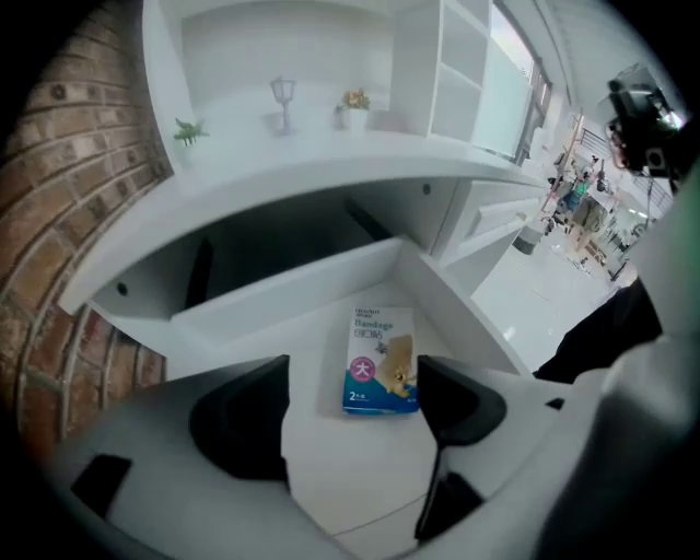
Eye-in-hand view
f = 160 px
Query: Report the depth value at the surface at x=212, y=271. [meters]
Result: I'd estimate 0.287m.
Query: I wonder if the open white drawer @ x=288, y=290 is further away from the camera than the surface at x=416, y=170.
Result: yes
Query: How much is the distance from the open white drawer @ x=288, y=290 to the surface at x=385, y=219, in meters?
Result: Best guess: 0.194m.
